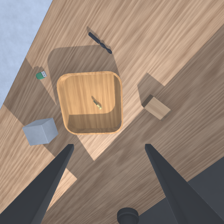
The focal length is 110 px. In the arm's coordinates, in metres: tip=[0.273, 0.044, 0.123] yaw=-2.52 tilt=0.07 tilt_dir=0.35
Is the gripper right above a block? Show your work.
Block: pixel (156, 107)
Spot straight below the gripper: (114, 101)
Offset right in the image: about 0.110 m
Offset up in the image: about -0.008 m
Image right, in the arm's axes = (cos(yaw), sin(yaw)) = (cos(-2.52), sin(-2.52)) = (-0.813, -0.582)
Image up, in the arm's axes = (-sin(yaw), cos(yaw)) = (0.582, -0.813)
Move = offset right * image right + offset up * image up = 0.110 * (-0.813, -0.582) + (-0.008) * (0.582, -0.813) = (-0.094, -0.058) m
Goal = tip + move = (0.273, 0.044) + (-0.094, -0.058) = (0.179, -0.014) m
Length of the move = sqrt((-0.094)^2 + (-0.058)^2) = 0.110 m
Lined up (within 0.02 m)? 0.110 >= 0.02, so no
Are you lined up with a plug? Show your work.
Plug: pixel (41, 75)
Spot straight below the gripper: (114, 101)
Offset right in the image: about -0.200 m
Offset up in the image: about 0.069 m
Image right, in the arm's axes = (cos(yaw), sin(yaw)) = (cos(-2.52), sin(-2.52)) = (-0.813, -0.582)
Image up, in the arm's axes = (-sin(yaw), cos(yaw)) = (0.582, -0.813)
Move = offset right * image right + offset up * image up = -0.200 * (-0.813, -0.582) + 0.069 * (0.582, -0.813) = (0.203, 0.060) m
Goal = tip + move = (0.273, 0.044) + (0.203, 0.060) = (0.476, 0.104) m
Length of the move = sqrt(0.203^2 + 0.060^2) = 0.212 m
Lined up (within 0.02 m)? 0.212 >= 0.02, so no
